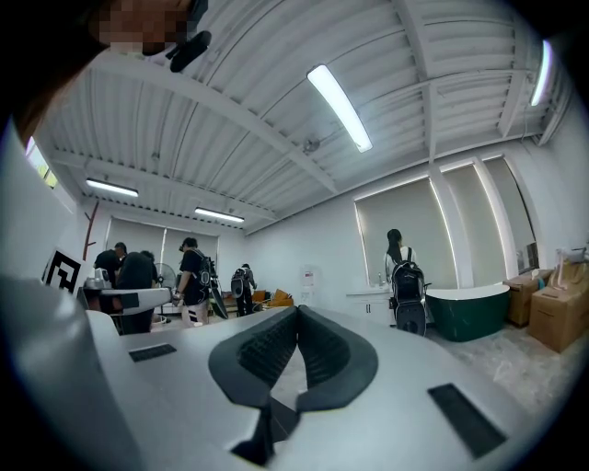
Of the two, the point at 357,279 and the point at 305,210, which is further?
the point at 305,210

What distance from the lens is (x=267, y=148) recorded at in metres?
2.061

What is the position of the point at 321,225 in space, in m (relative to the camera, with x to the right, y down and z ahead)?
(0.661, -0.264, 3.536)

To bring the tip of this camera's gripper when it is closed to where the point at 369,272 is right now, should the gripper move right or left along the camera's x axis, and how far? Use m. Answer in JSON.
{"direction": "right", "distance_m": 1.524}

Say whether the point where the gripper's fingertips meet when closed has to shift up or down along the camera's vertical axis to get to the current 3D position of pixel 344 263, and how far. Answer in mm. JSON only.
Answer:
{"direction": "down", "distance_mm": 563}

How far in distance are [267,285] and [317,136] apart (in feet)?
14.501

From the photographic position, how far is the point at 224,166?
7.604 feet

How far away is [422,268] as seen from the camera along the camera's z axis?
2024mm

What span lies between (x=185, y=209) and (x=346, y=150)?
181.77 inches

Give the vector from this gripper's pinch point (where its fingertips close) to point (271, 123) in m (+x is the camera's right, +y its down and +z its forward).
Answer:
(-0.331, -1.635, 1.520)

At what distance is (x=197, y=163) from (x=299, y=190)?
2315 millimetres

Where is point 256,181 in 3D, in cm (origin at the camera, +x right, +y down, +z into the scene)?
(-87.2, -119.6, 287.3)

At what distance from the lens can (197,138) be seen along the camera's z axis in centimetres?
161.9

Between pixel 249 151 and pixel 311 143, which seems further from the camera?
pixel 249 151

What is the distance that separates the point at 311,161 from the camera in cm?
237.2

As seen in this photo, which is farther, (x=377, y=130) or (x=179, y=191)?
(x=179, y=191)

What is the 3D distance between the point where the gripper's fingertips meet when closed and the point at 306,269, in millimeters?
3417

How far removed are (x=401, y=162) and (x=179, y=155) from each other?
418.5 centimetres

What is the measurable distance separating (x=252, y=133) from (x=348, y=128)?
135.1 cm

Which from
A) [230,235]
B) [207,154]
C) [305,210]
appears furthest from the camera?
[230,235]

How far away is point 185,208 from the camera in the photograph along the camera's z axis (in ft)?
11.676

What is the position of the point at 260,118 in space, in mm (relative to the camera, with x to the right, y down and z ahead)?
(-476, -1601, 1521)

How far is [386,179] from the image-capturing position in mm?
2631

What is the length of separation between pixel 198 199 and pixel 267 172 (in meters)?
1.769

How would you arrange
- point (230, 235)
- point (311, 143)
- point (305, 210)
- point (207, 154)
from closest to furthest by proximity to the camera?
point (311, 143) < point (207, 154) < point (305, 210) < point (230, 235)

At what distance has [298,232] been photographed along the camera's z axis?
157.29 inches

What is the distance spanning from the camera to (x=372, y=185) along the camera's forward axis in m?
2.831
